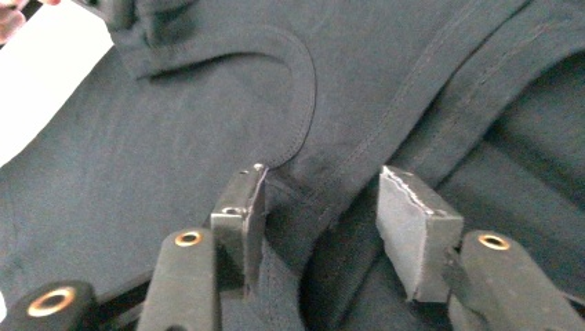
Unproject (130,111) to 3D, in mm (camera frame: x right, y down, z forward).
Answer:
(-121, -41, 223)

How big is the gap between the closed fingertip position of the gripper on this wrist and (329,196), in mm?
25

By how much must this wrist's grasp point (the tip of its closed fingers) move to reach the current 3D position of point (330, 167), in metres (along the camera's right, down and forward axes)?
(0.009, -0.006, 0.028)

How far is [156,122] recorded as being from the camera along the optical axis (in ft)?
0.67

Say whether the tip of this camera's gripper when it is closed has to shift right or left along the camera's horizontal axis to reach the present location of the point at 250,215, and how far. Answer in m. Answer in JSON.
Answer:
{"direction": "left", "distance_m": 0.019}

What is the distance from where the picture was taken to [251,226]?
0.08 m

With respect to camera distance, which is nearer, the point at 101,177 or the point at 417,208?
the point at 417,208

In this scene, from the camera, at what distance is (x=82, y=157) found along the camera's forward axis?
22.6 cm

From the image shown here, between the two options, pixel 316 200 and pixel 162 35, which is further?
pixel 162 35

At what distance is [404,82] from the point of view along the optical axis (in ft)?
0.43

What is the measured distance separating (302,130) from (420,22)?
2.83 inches

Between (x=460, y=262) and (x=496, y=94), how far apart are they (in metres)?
0.07

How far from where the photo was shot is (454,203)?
4.46 inches

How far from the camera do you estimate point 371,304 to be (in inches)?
4.46

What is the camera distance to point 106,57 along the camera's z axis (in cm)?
26.6

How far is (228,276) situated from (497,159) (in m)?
0.10

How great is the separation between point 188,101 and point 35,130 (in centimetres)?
18.0

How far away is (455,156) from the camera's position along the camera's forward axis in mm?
117

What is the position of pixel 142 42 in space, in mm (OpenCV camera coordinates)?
(-100, -83, 200)

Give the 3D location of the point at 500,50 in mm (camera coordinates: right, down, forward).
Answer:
(75, -42, 108)

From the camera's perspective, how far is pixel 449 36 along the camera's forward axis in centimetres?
12.1

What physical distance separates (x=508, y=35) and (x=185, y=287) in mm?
131

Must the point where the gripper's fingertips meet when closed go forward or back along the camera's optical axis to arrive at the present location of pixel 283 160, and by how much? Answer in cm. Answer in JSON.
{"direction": "forward", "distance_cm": 4.0}

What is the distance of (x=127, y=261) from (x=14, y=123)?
238 mm

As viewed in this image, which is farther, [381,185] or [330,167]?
[330,167]

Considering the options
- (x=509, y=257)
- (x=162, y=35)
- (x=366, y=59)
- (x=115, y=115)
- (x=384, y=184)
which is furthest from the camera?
(x=115, y=115)

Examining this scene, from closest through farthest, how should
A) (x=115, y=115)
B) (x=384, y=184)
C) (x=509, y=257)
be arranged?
(x=509, y=257)
(x=384, y=184)
(x=115, y=115)
